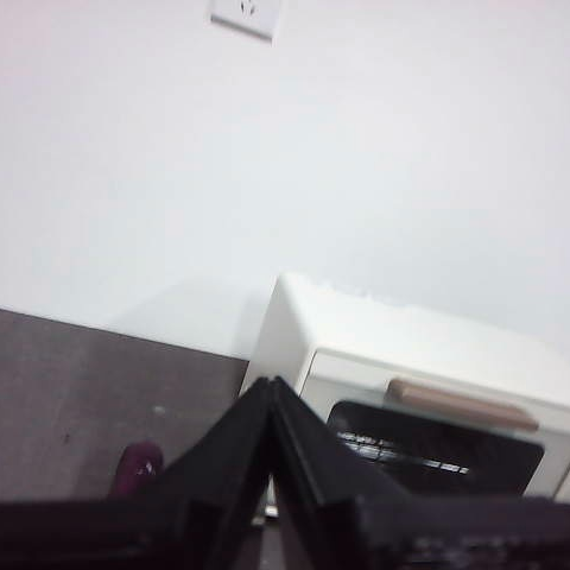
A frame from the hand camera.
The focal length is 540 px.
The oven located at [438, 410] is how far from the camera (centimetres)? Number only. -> 45.8
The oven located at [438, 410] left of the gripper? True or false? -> False.
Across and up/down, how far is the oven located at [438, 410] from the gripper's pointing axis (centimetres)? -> right 14.3 / down 18.8
